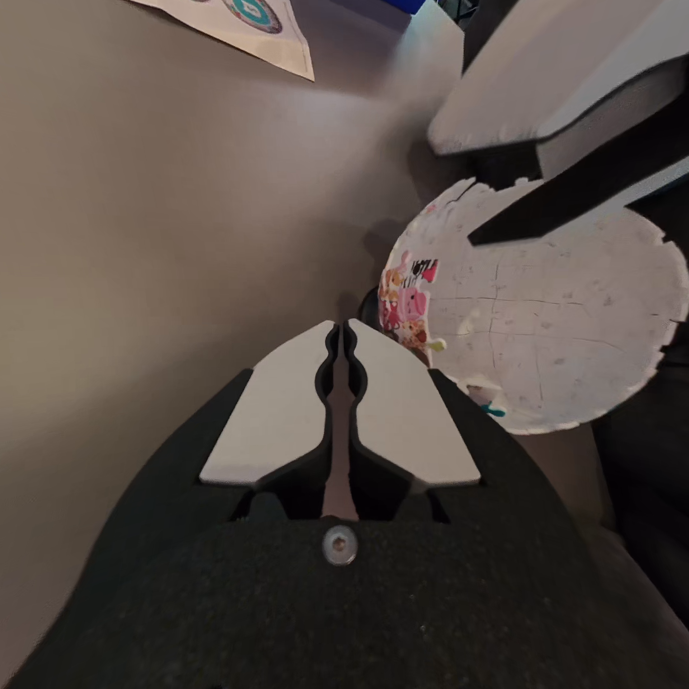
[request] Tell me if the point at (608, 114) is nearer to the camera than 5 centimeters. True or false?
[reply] False.
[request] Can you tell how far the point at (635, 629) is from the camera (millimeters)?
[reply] Approximately 177 millimeters.
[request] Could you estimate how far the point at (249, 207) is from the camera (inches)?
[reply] Approximately 6.6 inches.
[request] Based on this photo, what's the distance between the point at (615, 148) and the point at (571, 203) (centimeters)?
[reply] Approximately 1.6 centimeters.
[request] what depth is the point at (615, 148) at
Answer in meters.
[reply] Approximately 0.085 meters.
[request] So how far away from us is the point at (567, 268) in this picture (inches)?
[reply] Approximately 6.5 inches.
